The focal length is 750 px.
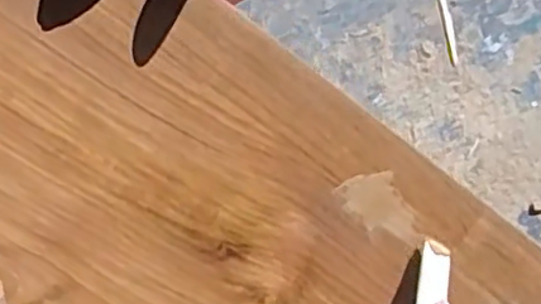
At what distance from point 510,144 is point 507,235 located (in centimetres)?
15.0

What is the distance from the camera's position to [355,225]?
395mm

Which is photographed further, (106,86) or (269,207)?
(269,207)

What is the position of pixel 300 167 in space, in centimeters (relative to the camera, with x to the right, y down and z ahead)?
(1.5, 0.8, 37.7)

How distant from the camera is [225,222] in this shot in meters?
0.372

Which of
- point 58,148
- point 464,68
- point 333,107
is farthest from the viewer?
point 464,68

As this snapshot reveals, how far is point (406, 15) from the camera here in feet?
1.953

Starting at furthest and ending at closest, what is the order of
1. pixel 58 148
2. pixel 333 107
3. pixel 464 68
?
pixel 464 68
pixel 333 107
pixel 58 148

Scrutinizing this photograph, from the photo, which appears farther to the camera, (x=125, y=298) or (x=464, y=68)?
(x=464, y=68)

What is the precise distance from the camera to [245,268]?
0.381 metres

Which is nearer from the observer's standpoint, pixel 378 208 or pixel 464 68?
pixel 378 208

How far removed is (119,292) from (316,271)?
103 millimetres

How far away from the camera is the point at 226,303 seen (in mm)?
383

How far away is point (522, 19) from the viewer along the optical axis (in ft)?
1.932

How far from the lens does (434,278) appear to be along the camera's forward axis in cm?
39.4

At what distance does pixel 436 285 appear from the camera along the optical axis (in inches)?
15.46

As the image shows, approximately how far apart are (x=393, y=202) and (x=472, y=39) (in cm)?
23.8

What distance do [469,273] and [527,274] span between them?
0.041m

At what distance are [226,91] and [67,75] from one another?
0.073m

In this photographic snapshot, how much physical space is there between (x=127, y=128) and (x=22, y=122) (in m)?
0.046

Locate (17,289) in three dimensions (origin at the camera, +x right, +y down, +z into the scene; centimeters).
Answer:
(-12.0, 6.5, 35.1)

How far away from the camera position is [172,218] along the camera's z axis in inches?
14.34

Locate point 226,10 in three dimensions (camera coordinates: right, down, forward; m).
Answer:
(-0.020, -0.065, 0.348)
